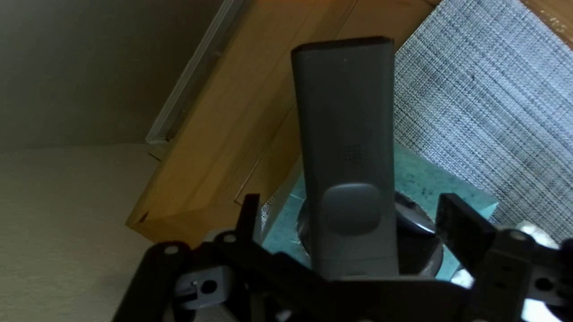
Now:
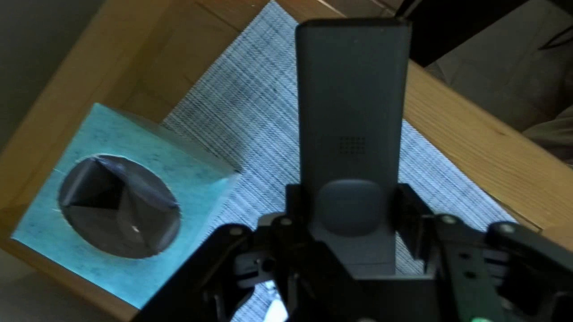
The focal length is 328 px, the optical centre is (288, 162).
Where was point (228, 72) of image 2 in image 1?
[418, 57]
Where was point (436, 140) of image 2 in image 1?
out of view
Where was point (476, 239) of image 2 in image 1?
on the gripper
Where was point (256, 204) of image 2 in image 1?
hidden
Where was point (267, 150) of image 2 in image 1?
[461, 150]
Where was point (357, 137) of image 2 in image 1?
moved
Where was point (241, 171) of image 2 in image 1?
hidden
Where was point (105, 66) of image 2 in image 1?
[274, 56]
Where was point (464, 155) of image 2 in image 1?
out of view
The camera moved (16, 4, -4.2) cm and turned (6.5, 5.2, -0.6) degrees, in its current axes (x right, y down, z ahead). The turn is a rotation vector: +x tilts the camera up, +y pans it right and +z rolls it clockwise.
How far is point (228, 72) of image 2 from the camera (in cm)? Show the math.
Match in image 1: (418, 57)
Lens distortion: small
Corrected for the turn = (418, 57) rotated by (-6.5, -5.2, 0.6) degrees = (382, 100)
Disparity in x = 382 - 228 = 154 px
Pixels from centre = 382 - 288 = 94 px
Depth = (focal length × move right - pixels from centre × move ahead) / disparity = (328 × 16 - 94 × (-4.2)) / 154 = (5248 - (-394.8)) / 154 = 5642.8 / 154 = 36.6 cm
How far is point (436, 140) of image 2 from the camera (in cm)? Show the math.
Match in image 1: out of view, so can't triangulate
Depth by eye ≈ 38.2 cm
